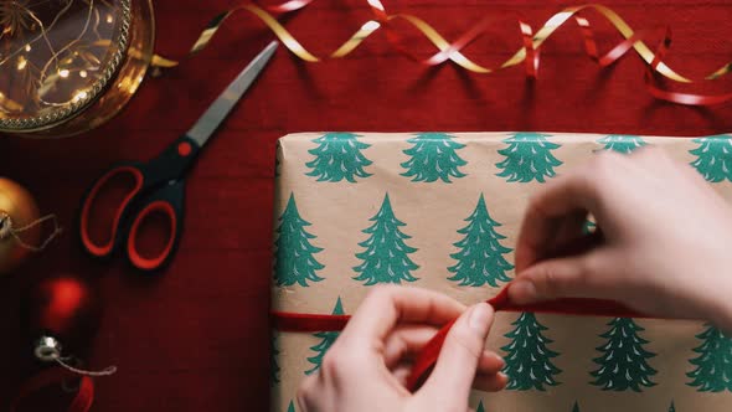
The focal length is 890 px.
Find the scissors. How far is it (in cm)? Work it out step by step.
Location: (160, 183)
Edge pixels: (98, 257), (274, 41)
Apparent size = sqrt((274 - 98)**2 + (257 - 41)**2) = 279 px
True size ~ 22.1 cm
Depth = focal length * true size / apparent size = 890 * 22.1 / 279 = 70.5 cm
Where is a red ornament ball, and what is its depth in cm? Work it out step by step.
Location: (63, 312)
Edge pixels: (31, 292), (94, 330)
Apparent size = sqrt((94 - 31)**2 + (330 - 292)**2) = 74 px
True size ~ 5.5 cm
Depth = focal length * true size / apparent size = 890 * 5.5 / 74 = 66.1 cm
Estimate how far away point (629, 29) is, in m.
0.701
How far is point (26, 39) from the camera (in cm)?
67.0
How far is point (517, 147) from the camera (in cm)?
60.0
